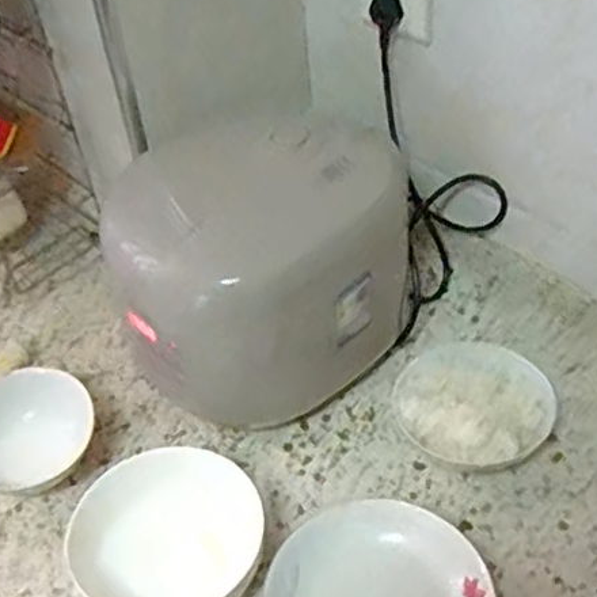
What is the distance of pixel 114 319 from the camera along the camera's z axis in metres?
0.891

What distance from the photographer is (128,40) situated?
79.0 cm

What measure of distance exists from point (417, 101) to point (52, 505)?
1.725 ft

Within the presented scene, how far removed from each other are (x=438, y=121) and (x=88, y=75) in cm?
35.1

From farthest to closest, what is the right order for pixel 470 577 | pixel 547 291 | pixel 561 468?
pixel 547 291
pixel 561 468
pixel 470 577

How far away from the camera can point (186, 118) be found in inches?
34.33

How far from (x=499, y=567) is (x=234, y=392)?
0.274m

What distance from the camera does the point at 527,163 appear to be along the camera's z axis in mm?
779

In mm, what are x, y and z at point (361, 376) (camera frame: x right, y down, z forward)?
(61, 76, 790)

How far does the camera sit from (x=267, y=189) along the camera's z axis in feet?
2.310

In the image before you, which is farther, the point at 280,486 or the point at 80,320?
the point at 80,320

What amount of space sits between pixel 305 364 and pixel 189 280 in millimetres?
130

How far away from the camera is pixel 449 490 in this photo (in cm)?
70.1

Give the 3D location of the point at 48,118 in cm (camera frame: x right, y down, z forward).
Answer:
(-26.0, -18.7, 84.9)

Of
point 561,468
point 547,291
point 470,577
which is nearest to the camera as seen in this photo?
point 470,577

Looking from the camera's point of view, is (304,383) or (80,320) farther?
(80,320)

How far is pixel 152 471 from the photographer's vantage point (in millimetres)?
671

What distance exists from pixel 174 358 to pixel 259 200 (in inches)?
6.26

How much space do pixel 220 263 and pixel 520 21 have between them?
1.076 ft

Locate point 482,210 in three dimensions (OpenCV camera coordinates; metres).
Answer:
(0.191, -0.090, 0.856)

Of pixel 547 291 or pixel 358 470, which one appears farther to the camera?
pixel 547 291

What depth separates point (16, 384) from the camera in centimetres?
75.8

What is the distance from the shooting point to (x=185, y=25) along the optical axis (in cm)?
82.8
